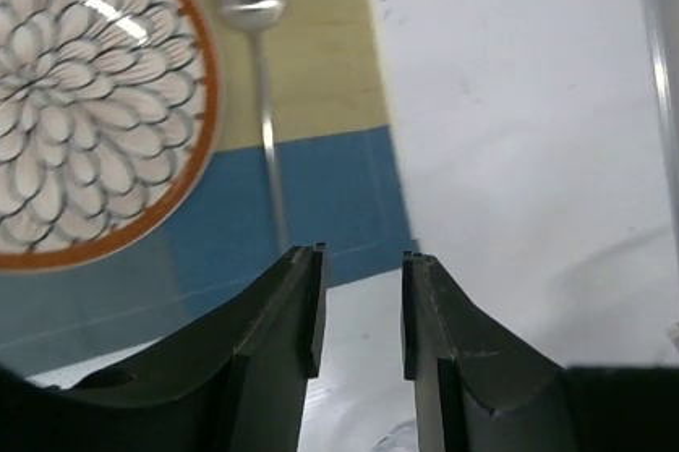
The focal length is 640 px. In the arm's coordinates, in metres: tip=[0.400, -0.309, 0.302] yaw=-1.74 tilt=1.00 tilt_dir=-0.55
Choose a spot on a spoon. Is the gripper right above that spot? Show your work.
Spoon: at (256, 42)
Where the gripper would land: (158, 228)
Error right in the image ≈ 0.068 m
Error up in the image ≈ 0.123 m
Image right, in the arm's axes = (cos(yaw), sin(yaw)) = (cos(-1.74), sin(-1.74)) = (-0.168, -0.986)
Image up, in the arm's axes = (-sin(yaw), cos(yaw)) = (0.986, -0.168)
Move = error right · image right + error up · image up = 0.068 · (-0.168, -0.986) + 0.123 · (0.986, -0.168) = (0.110, -0.088) m
New position = tip + move = (0.400, -0.309) + (0.110, -0.088) = (0.510, -0.397) m
Distance to move = √(0.110² + (-0.088)²) = 0.141 m
Lined up (within 0.02 m)? 0.141 ≥ 0.02, so no
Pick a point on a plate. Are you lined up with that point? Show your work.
Plate: at (21, 132)
Where the gripper would land: (158, 228)
Error right in the image ≈ -0.070 m
Error up in the image ≈ 0.054 m
Image right, in the arm's axes = (cos(yaw), sin(yaw)) = (cos(-1.74), sin(-1.74)) = (-0.168, -0.986)
Image up, in the arm's axes = (-sin(yaw), cos(yaw)) = (0.986, -0.168)
Move = error right · image right + error up · image up = -0.070 · (-0.168, -0.986) + 0.054 · (0.986, -0.168) = (0.065, 0.060) m
New position = tip + move = (0.400, -0.309) + (0.065, 0.060) = (0.465, -0.249) m
Distance to move = √(0.065² + 0.060²) = 0.088 m
Lined up (within 0.02 m)? 0.088 ≥ 0.02, so no
